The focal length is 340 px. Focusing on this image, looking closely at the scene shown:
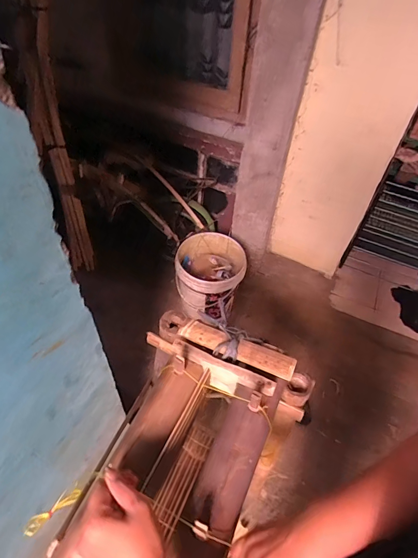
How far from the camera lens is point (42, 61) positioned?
1421 millimetres

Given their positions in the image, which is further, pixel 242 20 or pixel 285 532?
pixel 242 20

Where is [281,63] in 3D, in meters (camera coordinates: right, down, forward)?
(0.228, -0.680, 1.088)

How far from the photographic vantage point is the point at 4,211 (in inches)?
17.17

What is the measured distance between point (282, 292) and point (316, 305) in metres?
0.190

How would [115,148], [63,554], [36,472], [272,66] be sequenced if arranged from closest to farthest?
1. [63,554]
2. [36,472]
3. [272,66]
4. [115,148]

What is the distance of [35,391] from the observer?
26.91 inches

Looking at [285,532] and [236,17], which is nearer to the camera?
[285,532]

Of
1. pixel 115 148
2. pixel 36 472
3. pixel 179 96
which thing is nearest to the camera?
pixel 36 472

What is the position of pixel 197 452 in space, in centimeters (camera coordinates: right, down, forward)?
(-2.9, 42.4, 84.4)

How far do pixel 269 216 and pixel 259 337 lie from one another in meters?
0.605

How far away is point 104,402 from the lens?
0.960m

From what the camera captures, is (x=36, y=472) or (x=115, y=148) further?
(x=115, y=148)

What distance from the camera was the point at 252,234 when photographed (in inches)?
67.44

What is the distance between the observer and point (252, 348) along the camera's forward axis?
1.979ft

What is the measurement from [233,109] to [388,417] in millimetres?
1475

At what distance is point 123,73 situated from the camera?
4.735 feet

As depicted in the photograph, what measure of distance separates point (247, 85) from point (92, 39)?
2.162ft

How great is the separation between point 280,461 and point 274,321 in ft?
2.191

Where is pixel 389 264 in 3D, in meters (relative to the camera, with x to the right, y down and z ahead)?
(1.016, -0.083, 1.935)

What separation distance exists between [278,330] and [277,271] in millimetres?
322

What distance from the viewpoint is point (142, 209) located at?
5.620 feet

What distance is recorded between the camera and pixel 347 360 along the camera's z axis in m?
1.675
